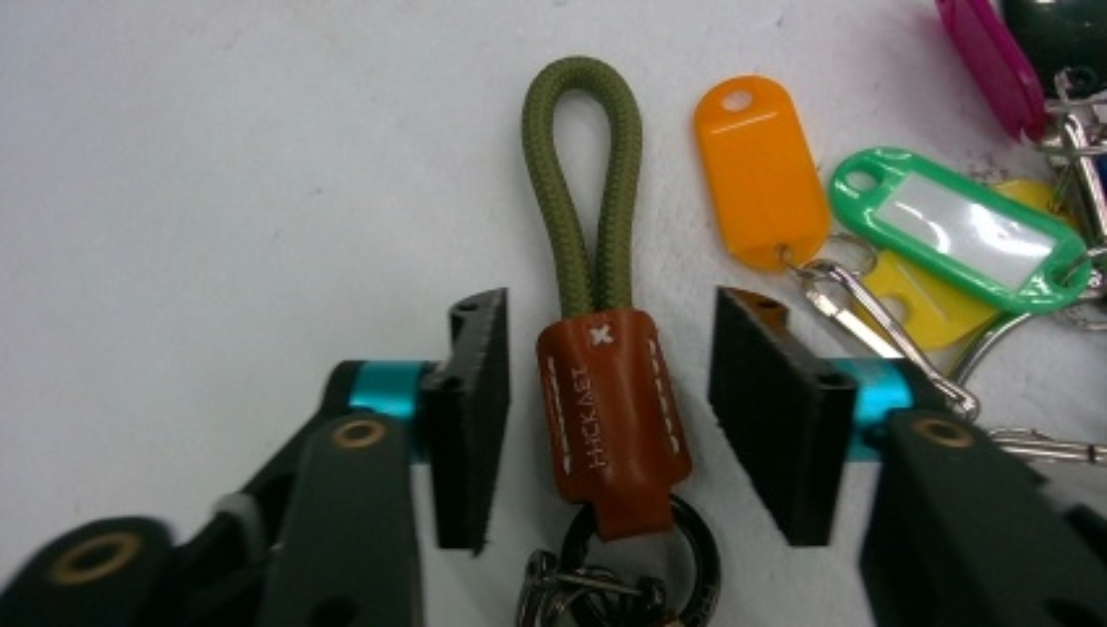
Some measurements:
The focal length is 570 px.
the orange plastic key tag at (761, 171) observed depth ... 12.0 centimetres
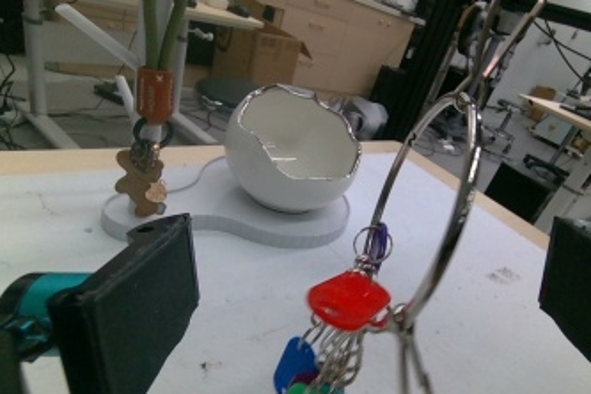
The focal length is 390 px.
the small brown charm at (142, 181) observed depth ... 29.1 centimetres
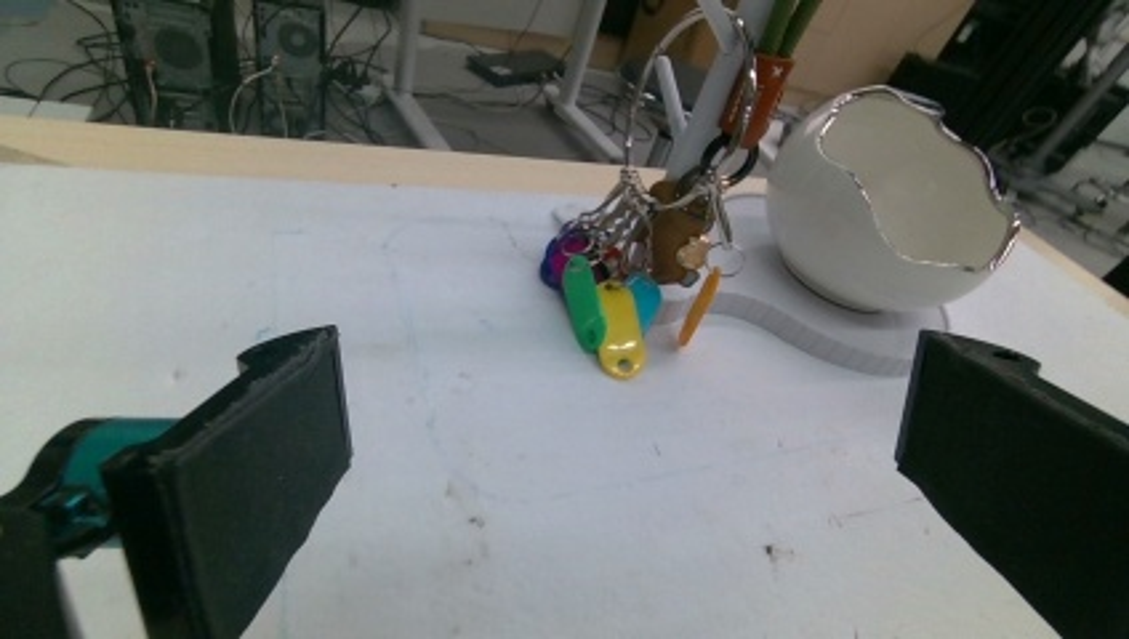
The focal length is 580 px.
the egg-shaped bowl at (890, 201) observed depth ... 37.6 centimetres
